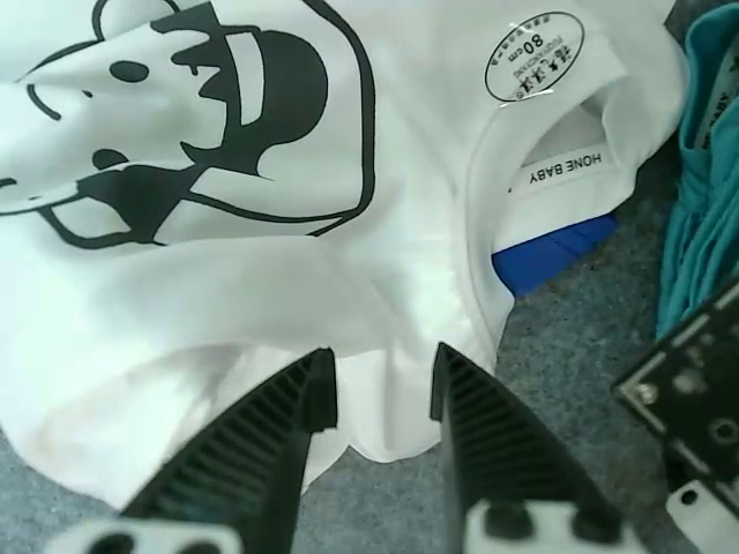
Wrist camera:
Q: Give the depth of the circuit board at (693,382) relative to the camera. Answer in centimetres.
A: 10.5 centimetres from the camera.
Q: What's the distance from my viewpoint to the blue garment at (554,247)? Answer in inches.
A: 7.7 inches.
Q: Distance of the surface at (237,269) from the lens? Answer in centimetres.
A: I'd estimate 13.2 centimetres.
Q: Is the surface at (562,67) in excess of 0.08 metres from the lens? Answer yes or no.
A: Yes
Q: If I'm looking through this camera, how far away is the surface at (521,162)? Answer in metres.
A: I'd estimate 0.185 metres.
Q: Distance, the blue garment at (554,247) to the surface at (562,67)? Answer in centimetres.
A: I get 6.4 centimetres.
